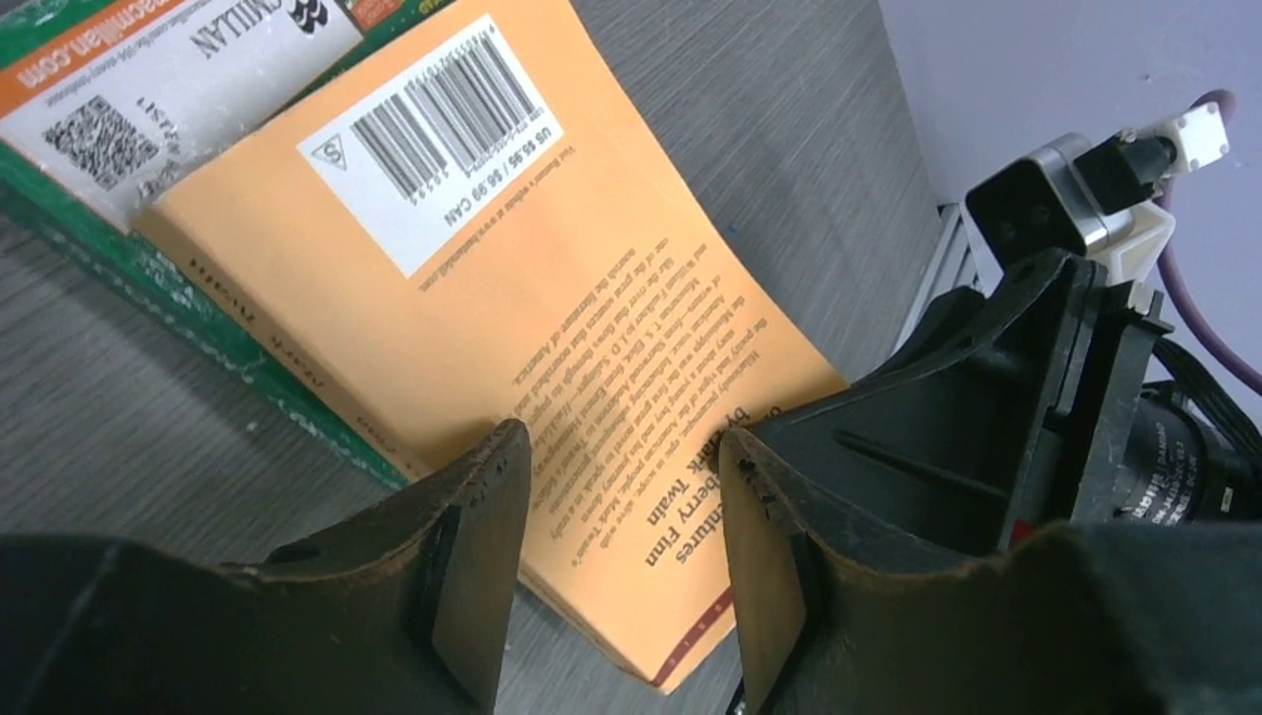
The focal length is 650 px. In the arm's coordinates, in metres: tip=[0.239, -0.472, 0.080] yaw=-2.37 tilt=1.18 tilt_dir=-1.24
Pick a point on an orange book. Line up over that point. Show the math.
Orange book: pixel (453, 237)
Going straight down, the gripper lands at: (569, 438)
Gap right in the image ≈ -0.035 m
Gap up in the image ≈ 0.044 m
Image right, in the arm's axes = (cos(yaw), sin(yaw)) = (cos(-2.37), sin(-2.37)) = (-0.717, -0.697)
Image up, in the arm's axes = (-sin(yaw), cos(yaw)) = (0.697, -0.717)
Move = gap right × image right + gap up × image up = -0.035 × (-0.717, -0.697) + 0.044 × (0.697, -0.717) = (0.056, -0.007) m
Goal = tip + move = (0.239, -0.472) + (0.056, -0.007) = (0.295, -0.479) m
Distance to move = √(0.056² + (-0.007)²) = 0.056 m
Already lined up (within 0.02 m)? 0.056 ≥ 0.02, so no
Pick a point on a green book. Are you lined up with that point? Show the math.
Green book: pixel (142, 81)
Going straight down, the gripper lands at: (569, 438)
Gap right in the image ≈ -0.089 m
Gap up in the image ≈ 0.065 m
Image right, in the arm's axes = (cos(yaw), sin(yaw)) = (cos(-2.37), sin(-2.37)) = (-0.717, -0.697)
Image up, in the arm's axes = (-sin(yaw), cos(yaw)) = (0.697, -0.717)
Move = gap right × image right + gap up × image up = -0.089 × (-0.717, -0.697) + 0.065 × (0.697, -0.717) = (0.109, 0.015) m
Goal = tip + move = (0.239, -0.472) + (0.109, 0.015) = (0.348, -0.457) m
Distance to move = √(0.109² + 0.015²) = 0.110 m
Lined up (within 0.02 m)? 0.110 ≥ 0.02, so no
